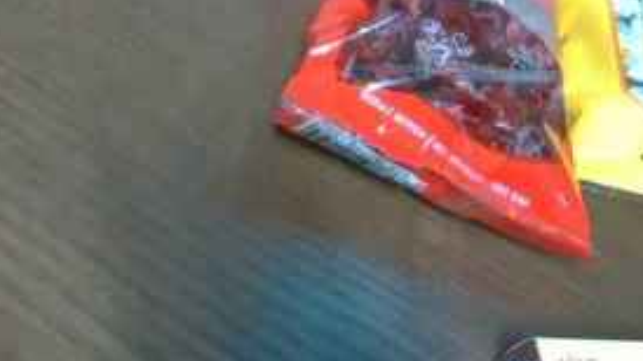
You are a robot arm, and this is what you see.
### Let me know the depth of the spot at (41, 294). Report lengths in metres. No need to be exact.
0.19 m.

### Tell which is farther away: the spot at (15, 174) or the spot at (538, 240).
The spot at (538, 240).

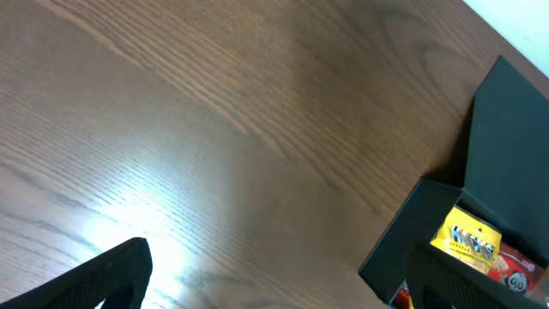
### Let me know the depth of the spot at (146, 34). Report lengths in metres. No need to be exact.
0.35 m.

### Tell which is farther away: the spot at (32, 79) or the spot at (460, 87).
The spot at (460, 87).

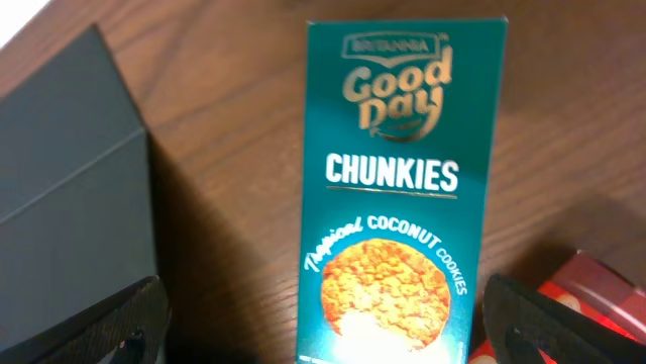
### Let me know the depth of the spot at (598, 84). Report lengths in metres. No need to be exact.
0.15 m.

### Tell which is farther away: the spot at (415, 251) or the spot at (71, 304).
The spot at (71, 304).

